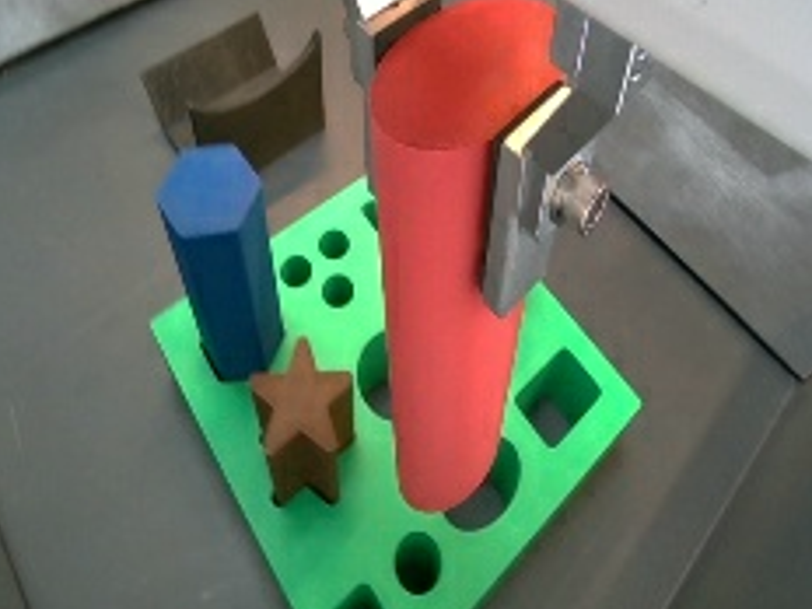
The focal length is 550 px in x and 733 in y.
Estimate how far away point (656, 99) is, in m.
0.486
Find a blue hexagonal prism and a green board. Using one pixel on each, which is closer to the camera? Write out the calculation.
Blue hexagonal prism: at (211, 204), depth: about 26.7 cm
Green board: at (379, 589), depth: about 29.5 cm
Depths: 26.7 < 29.5
Closer: blue hexagonal prism
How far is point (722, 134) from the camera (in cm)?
46.1
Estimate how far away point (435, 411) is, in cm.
18.1
